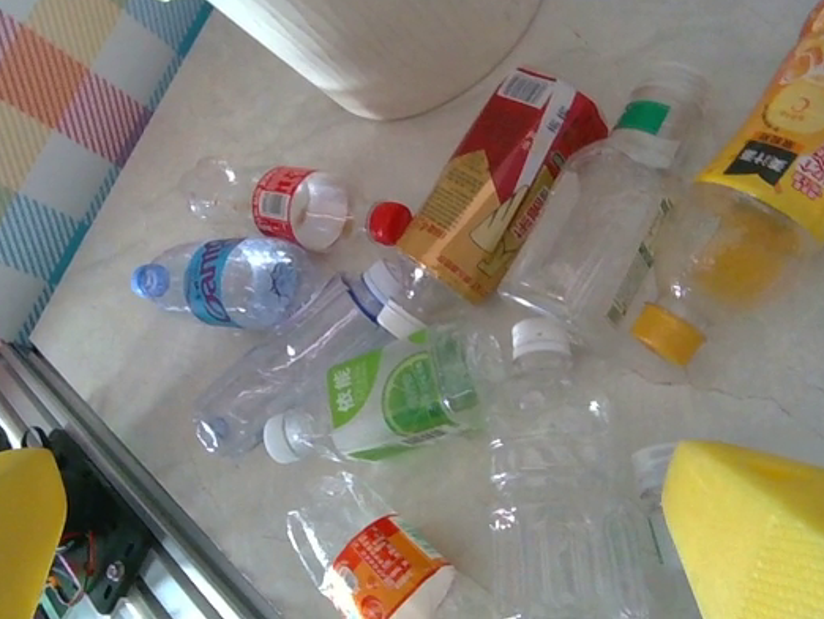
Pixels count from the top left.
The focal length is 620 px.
Compared with the jaws, the barcode located at x=528, y=90 is off to the right.
On the wrist cam picture, the orange label located at x=387, y=561 is away from where the fingers aim, vertically, by 0.218 m down.
Moving straight along its axis, the tool tip reaches the level of the barcode located at x=528, y=90 after 0.301 m.
